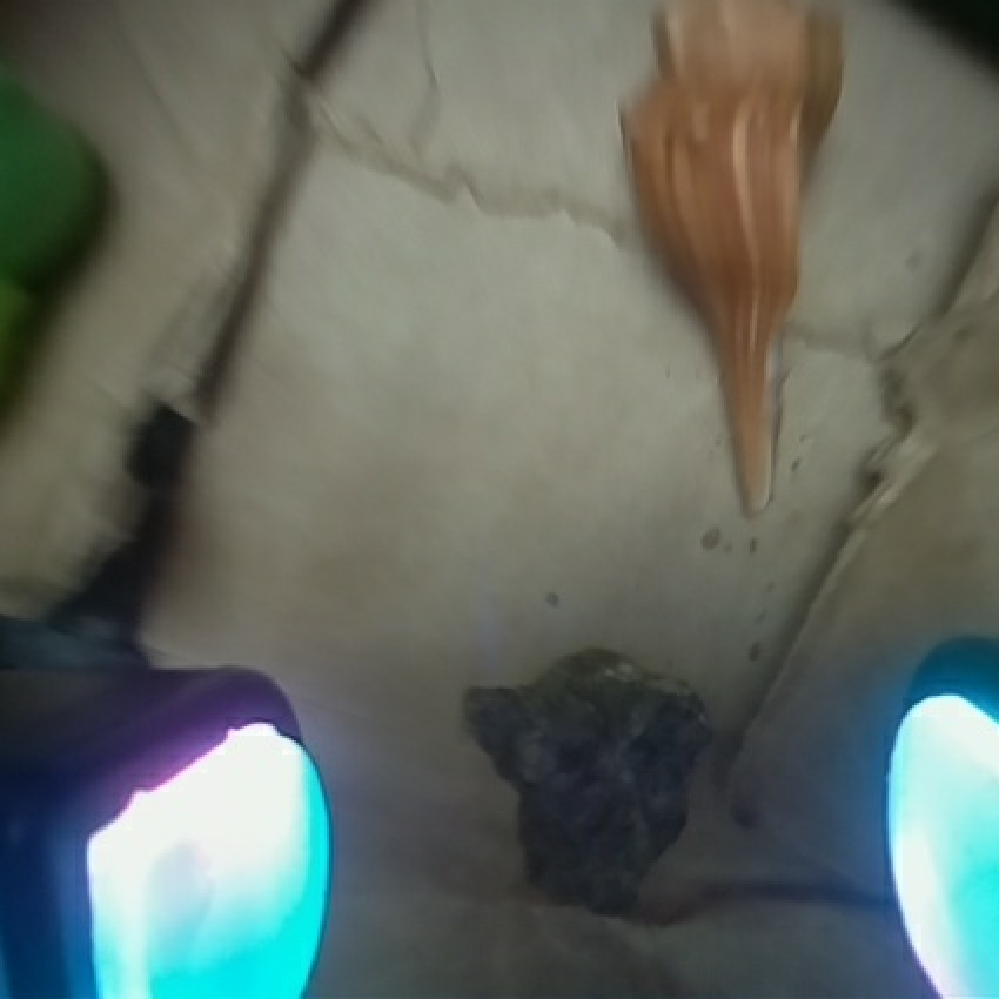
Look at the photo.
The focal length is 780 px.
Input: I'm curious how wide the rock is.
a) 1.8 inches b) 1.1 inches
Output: b
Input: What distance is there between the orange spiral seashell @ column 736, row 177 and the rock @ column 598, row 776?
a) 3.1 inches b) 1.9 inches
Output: a
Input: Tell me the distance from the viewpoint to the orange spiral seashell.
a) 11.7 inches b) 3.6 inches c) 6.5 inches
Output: b
